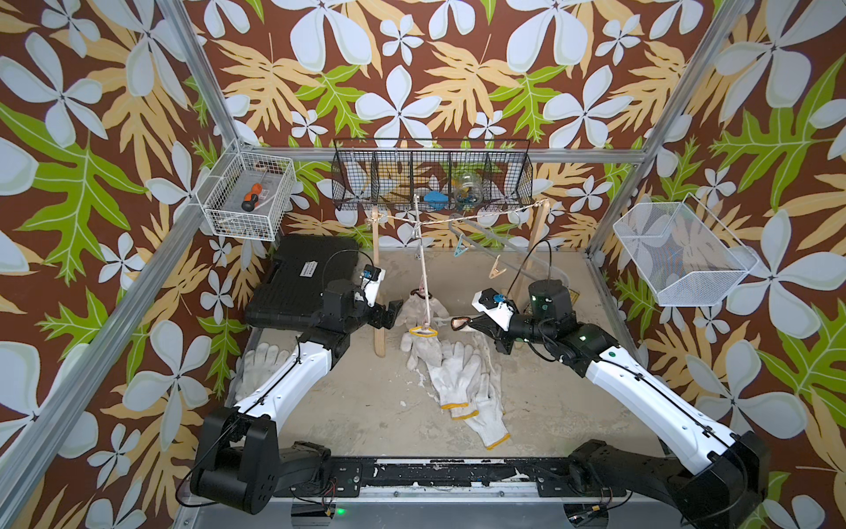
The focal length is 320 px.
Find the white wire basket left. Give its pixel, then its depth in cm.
(248, 194), 81.6 cm
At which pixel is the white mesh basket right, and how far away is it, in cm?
(685, 255), 82.7 cm
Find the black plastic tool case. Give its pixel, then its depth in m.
(291, 288), 1.034 m
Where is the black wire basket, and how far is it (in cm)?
(398, 173), 100.9 cm
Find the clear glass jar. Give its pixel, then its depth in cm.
(469, 193), 100.2 cm
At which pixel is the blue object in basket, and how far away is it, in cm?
(434, 199), 95.9 cm
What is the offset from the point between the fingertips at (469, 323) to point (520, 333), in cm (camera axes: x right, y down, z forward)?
8.8, 0.7, -9.6
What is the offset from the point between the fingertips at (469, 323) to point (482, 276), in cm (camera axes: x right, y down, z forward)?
4.6, -10.9, 8.6
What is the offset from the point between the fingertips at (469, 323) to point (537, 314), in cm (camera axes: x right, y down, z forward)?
10.8, -3.3, -13.4
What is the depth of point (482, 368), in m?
0.913
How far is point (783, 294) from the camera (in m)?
0.594
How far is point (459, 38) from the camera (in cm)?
73.9
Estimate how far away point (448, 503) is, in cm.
72.7
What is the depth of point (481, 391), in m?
0.860
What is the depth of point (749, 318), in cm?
66.1
